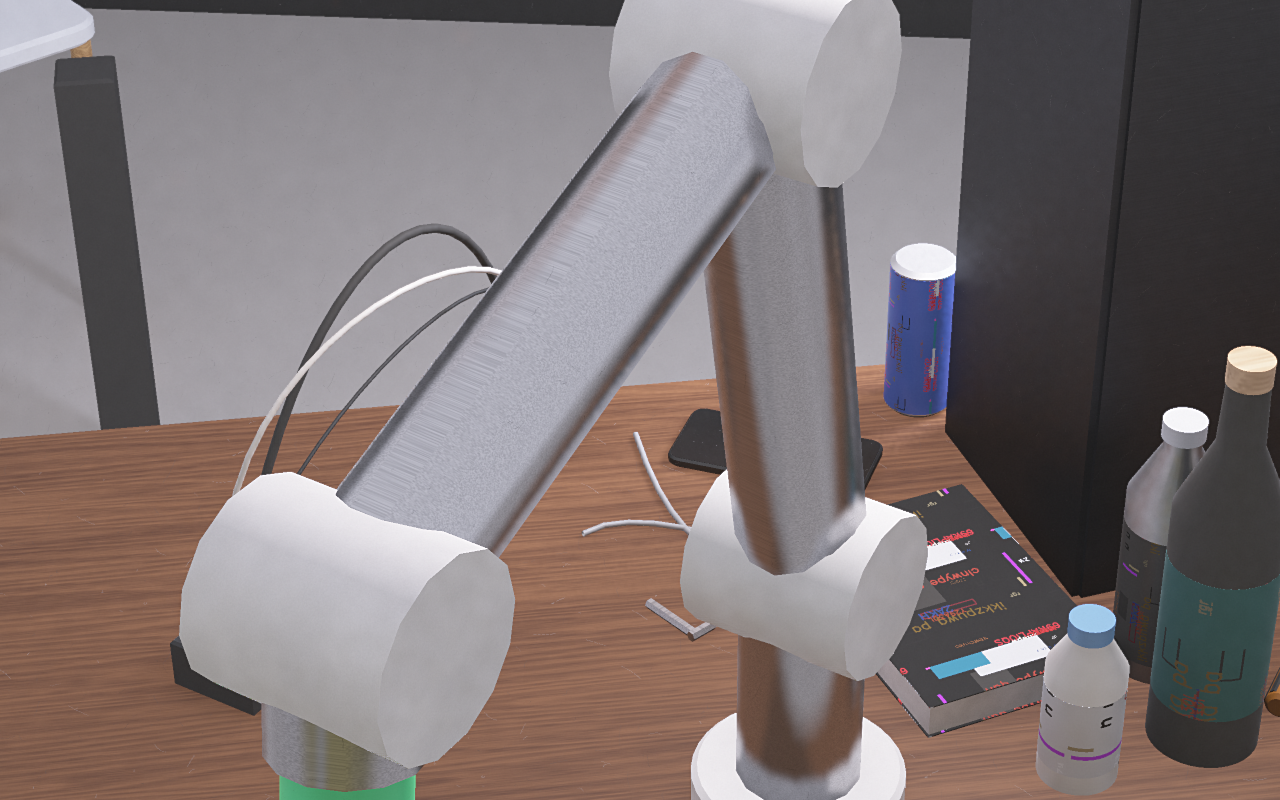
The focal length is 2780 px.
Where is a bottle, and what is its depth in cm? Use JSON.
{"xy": [1083, 705], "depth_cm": 179.4}
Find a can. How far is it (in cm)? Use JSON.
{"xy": [919, 329], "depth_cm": 216.0}
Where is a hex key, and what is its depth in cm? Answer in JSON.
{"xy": [679, 622], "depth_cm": 198.1}
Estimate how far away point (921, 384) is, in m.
2.188
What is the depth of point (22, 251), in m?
4.042
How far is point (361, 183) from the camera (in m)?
4.205
